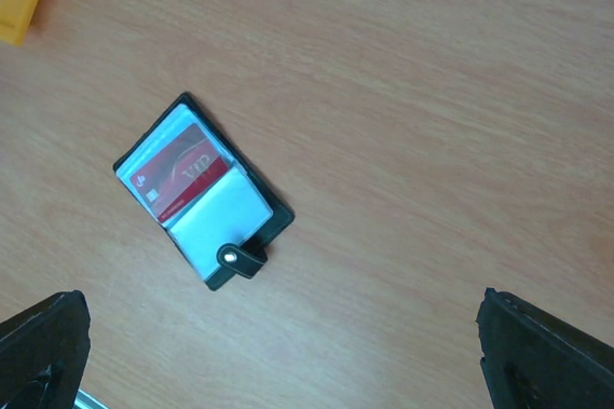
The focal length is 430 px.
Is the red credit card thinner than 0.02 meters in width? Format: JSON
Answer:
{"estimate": false}
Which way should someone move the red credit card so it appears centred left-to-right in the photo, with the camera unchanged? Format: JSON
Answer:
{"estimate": "right"}
